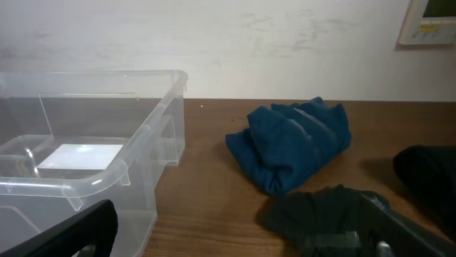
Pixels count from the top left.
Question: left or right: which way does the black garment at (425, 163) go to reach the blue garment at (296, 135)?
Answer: left

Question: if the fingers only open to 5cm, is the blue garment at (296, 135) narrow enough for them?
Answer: No.

